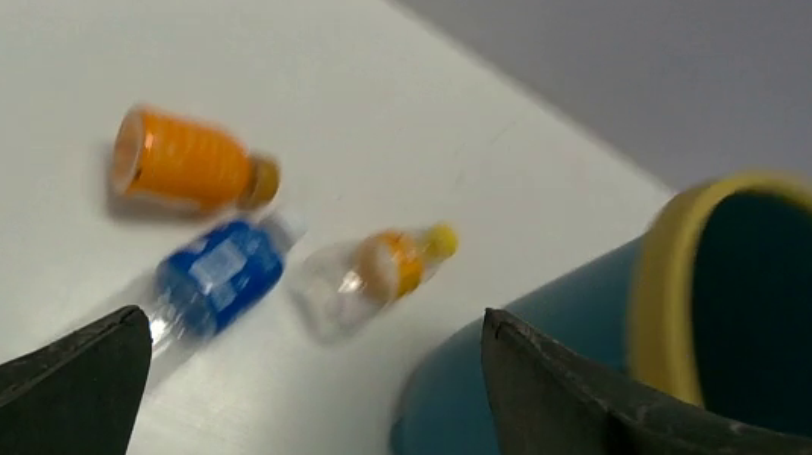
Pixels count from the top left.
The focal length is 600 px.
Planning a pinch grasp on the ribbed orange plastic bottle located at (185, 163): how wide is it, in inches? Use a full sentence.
The real width of the ribbed orange plastic bottle located at (185, 163) is roughly 2.4 in.
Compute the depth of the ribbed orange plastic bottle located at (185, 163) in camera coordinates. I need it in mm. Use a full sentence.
Measured from the camera, the ribbed orange plastic bottle located at (185, 163) is 408 mm away.
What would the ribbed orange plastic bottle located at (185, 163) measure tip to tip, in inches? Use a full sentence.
At its longest, the ribbed orange plastic bottle located at (185, 163) measures roughly 4.8 in.
